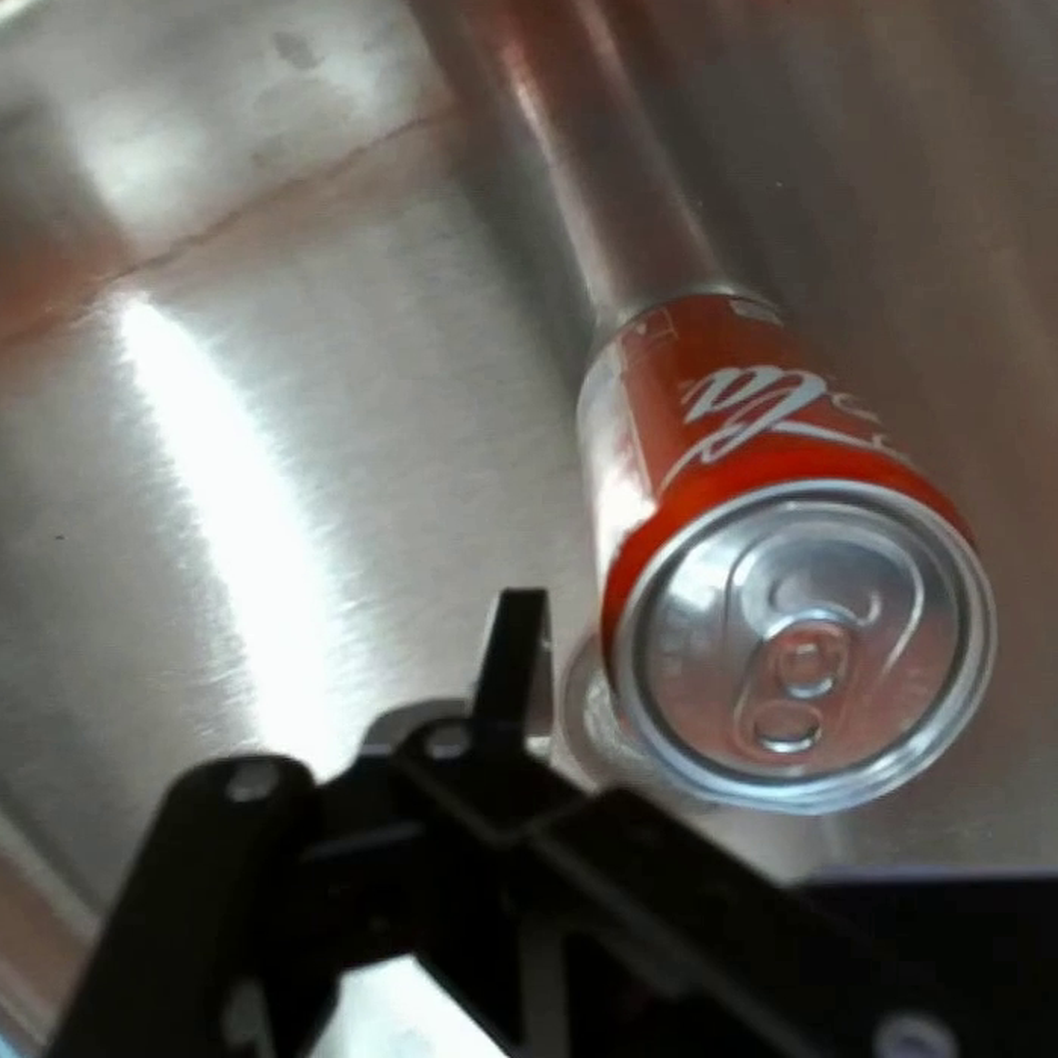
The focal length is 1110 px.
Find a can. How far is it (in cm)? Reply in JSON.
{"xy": [793, 628], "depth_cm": 15.4}
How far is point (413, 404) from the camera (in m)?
0.237
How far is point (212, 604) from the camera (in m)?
0.252
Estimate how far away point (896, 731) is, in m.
0.162
